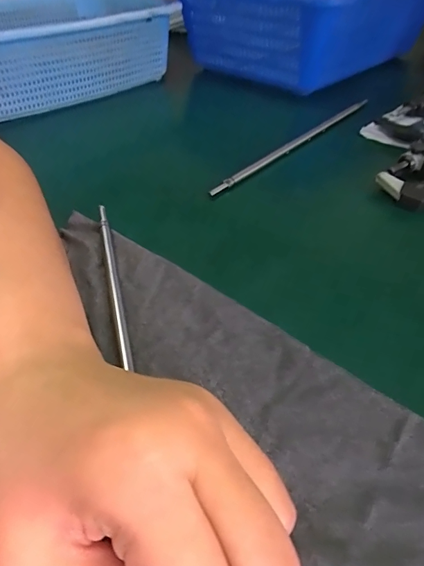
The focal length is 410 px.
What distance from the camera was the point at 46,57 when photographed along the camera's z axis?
40.4cm

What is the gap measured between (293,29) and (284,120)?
0.123 metres

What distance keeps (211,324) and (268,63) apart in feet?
1.294

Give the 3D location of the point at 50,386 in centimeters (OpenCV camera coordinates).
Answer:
(-5.4, 3.4, 13.8)

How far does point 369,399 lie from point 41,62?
429 millimetres

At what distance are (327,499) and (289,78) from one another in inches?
17.90

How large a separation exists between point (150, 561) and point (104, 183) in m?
0.584

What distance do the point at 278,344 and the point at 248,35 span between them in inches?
16.14

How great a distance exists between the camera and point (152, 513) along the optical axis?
0.102m

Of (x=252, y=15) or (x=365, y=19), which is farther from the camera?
(x=365, y=19)

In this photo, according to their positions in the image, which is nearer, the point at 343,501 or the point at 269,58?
the point at 343,501

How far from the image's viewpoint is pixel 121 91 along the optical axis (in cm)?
50.1

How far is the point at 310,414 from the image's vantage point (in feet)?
0.598

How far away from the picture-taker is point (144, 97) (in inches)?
20.65

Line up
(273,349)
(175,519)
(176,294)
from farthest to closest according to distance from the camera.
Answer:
(176,294), (273,349), (175,519)

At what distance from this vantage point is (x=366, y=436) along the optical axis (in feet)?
0.575

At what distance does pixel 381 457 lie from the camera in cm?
17.0

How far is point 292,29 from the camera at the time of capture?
0.413 m

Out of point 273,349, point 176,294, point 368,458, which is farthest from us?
point 176,294

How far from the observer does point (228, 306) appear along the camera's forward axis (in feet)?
0.746

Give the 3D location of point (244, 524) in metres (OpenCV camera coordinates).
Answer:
(0.008, 0.060, 0.107)

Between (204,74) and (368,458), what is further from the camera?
(204,74)

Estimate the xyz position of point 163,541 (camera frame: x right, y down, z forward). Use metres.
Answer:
(-0.012, 0.061, 0.101)
